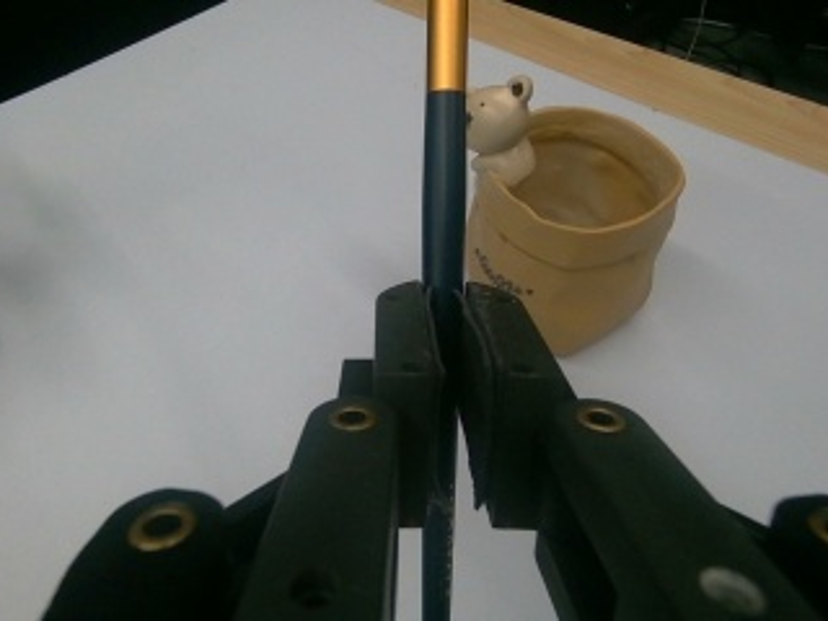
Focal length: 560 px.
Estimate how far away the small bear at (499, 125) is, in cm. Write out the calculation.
Physical span ≈ 3.3 cm
Edge pixels: (498, 87), (501, 180)
Apparent span = √((501 − 498)² + (180 − 87)²) = 93 px
Depth = focal length × physical span ÷ apparent span = 560 × 3.3 ÷ 93 = 19.9 cm
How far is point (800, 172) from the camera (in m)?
0.304
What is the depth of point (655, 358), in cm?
24.4
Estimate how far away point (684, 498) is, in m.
0.059
